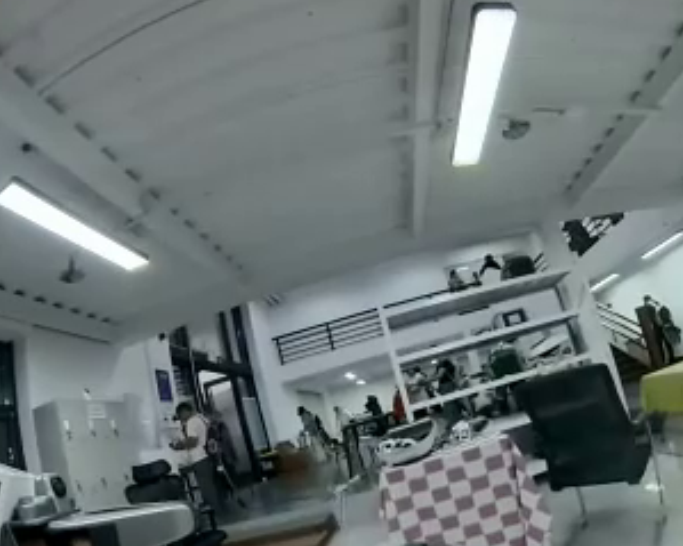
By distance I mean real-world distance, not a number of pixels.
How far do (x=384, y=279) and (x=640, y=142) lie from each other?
359.1 centimetres

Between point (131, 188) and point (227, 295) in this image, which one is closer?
point (131, 188)

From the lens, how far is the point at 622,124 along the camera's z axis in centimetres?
250.5

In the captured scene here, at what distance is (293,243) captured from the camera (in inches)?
147.29

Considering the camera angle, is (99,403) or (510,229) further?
(510,229)

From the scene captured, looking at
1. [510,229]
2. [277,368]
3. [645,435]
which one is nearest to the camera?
[645,435]

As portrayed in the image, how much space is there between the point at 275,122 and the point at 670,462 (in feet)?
12.269

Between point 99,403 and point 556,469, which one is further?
point 99,403

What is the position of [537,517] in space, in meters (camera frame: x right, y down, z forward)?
(0.788, 0.980, 1.018)

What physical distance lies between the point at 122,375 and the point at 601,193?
20.574 ft

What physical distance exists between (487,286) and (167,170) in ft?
8.750

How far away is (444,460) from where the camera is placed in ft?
4.176

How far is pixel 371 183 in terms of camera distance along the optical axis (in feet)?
10.221

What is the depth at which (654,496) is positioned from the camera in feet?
4.076

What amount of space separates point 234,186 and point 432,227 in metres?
2.059

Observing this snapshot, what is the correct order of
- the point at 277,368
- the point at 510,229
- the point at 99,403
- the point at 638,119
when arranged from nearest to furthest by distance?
the point at 638,119 → the point at 99,403 → the point at 510,229 → the point at 277,368

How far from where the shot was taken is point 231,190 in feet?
9.259

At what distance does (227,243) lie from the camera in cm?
343.9

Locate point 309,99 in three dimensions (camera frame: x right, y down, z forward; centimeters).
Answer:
(-22.2, -108.4, 221.3)

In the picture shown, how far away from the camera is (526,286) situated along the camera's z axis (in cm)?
304.1

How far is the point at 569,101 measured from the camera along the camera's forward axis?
2.383 meters

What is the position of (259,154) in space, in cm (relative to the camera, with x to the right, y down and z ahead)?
(-58.6, -84.4, 255.4)

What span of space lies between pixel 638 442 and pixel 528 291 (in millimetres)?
2320
